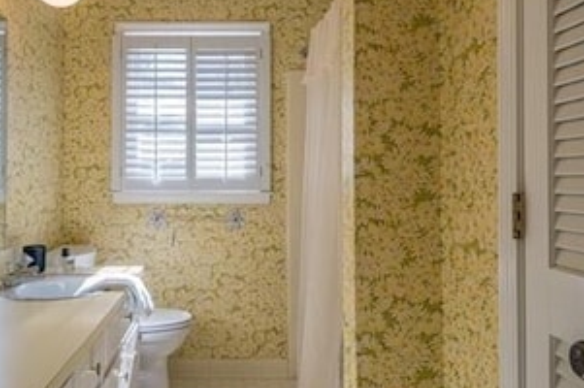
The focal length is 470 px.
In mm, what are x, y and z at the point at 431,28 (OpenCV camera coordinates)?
(384, -482, 1431)

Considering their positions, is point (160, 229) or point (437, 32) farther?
point (160, 229)

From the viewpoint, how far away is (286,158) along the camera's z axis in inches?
121

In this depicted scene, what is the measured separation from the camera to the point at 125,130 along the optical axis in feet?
9.54

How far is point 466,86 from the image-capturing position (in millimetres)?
1307

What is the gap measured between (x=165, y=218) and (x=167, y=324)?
773 mm

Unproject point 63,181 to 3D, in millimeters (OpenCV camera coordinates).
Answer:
(-1480, -82, 2837)

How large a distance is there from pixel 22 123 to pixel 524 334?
2.16 m

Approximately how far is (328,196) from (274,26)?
1.40m

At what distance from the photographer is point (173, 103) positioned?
2.96 metres

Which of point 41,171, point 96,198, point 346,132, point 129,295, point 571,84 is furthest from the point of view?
point 96,198

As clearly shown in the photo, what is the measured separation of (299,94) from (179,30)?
878 millimetres

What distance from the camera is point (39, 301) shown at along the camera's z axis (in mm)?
1565

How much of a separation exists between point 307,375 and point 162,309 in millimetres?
1069

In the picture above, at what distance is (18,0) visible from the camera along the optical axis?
2101 mm

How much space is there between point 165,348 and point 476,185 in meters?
1.79

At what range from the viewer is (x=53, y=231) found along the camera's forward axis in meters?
2.70

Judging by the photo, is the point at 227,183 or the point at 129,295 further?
the point at 227,183

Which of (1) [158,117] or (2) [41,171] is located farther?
(1) [158,117]

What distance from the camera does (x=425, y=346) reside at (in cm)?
147

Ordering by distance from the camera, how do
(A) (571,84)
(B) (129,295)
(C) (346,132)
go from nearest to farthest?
1. (A) (571,84)
2. (C) (346,132)
3. (B) (129,295)

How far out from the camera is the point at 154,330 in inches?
93.0

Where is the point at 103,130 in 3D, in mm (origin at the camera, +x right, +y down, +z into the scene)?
(-1227, -409, 2880)
